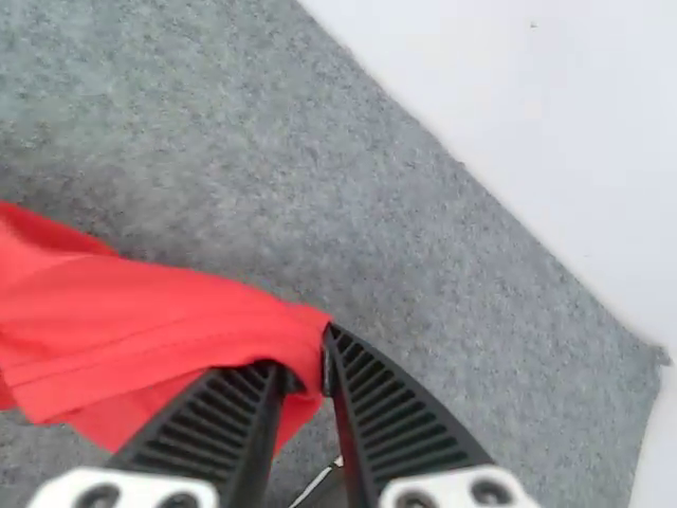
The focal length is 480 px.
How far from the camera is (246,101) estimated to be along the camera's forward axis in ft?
1.15

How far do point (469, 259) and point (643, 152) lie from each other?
157 millimetres

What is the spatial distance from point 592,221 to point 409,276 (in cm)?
18.5

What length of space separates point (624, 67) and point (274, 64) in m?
0.25

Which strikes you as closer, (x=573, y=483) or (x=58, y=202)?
(x=58, y=202)

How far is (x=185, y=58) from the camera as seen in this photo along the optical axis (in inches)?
13.10

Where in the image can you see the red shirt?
(127,328)

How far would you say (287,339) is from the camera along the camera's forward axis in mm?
123

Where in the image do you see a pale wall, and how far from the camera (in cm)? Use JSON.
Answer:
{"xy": [549, 116], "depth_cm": 37.5}

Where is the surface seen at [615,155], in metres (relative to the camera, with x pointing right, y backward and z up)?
(0.209, -0.375, 0.078)

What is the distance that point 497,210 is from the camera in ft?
1.51

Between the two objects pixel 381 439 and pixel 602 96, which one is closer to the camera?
pixel 381 439

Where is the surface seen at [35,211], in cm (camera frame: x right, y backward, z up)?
(-18.0, -27.5, 2.5)

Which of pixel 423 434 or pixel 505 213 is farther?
pixel 505 213

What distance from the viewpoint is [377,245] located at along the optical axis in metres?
0.39

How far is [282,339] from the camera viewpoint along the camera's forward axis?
122 millimetres

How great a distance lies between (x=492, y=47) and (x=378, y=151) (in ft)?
0.38

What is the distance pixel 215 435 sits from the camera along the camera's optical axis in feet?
0.30

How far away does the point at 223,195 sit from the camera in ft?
1.08
